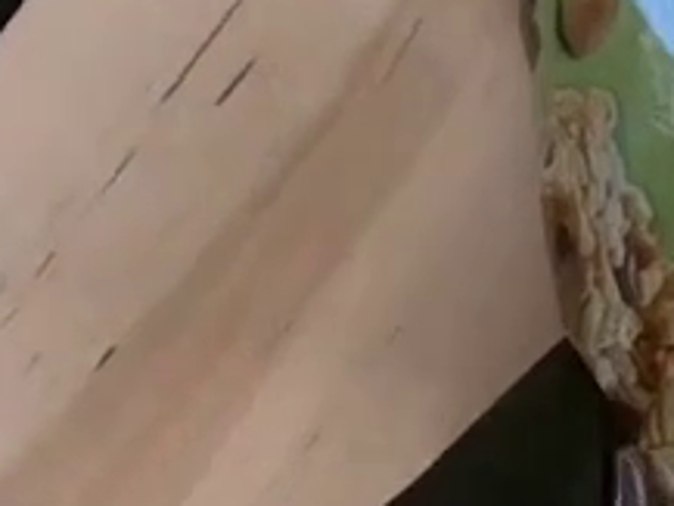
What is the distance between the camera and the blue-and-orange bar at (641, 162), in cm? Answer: 9.1
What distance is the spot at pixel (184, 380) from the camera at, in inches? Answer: 4.9
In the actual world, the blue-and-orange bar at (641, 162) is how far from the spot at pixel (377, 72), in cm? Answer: 3.9
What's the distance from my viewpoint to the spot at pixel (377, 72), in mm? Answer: 119
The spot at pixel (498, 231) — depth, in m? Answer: 0.115
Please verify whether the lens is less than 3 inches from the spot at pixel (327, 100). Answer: nope
